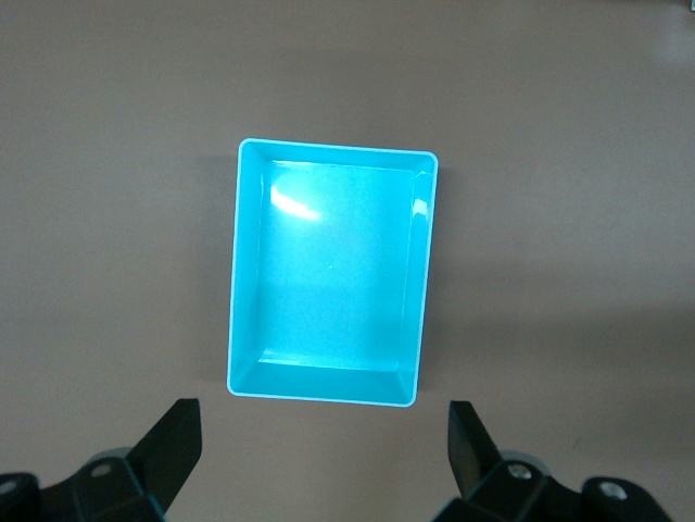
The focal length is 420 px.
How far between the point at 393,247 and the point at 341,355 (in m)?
0.18

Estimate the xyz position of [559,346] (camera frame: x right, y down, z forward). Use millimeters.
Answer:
(315, 122, 631)

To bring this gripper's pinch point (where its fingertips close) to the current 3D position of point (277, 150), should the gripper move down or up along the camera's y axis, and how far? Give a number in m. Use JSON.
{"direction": "up", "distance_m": 0.209}

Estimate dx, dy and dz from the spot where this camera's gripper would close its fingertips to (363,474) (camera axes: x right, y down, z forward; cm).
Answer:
(2.9, 25.9, 48.0)

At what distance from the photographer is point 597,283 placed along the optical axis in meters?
0.62

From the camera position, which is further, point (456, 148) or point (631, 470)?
point (631, 470)

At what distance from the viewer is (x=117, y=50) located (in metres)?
0.58

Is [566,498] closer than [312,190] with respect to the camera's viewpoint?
Yes

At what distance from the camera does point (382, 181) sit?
2.000 ft

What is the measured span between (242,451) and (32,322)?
0.37m

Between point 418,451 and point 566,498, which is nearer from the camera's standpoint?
point 566,498

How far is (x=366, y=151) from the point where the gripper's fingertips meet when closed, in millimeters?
402

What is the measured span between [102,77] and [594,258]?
2.484 feet

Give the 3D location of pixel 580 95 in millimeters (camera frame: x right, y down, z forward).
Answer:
(331, -245, 601)

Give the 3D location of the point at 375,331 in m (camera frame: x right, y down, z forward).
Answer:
(0.036, 0.098, 0.630)

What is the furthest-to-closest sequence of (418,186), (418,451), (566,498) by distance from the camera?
(418,451)
(418,186)
(566,498)

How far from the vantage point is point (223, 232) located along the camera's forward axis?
0.61 meters

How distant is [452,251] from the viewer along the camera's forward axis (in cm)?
61.7

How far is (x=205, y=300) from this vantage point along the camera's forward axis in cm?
61.8

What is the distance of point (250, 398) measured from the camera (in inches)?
24.91

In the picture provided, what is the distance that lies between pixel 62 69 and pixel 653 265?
0.90 metres

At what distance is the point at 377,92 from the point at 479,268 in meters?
0.29

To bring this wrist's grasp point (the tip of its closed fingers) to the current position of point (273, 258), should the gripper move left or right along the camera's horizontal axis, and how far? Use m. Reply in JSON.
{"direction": "left", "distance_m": 0.104}

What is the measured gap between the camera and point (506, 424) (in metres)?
0.64

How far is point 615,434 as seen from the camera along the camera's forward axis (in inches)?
25.32

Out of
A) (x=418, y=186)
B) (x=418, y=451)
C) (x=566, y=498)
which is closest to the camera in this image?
(x=566, y=498)

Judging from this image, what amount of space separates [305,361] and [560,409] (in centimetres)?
39.6
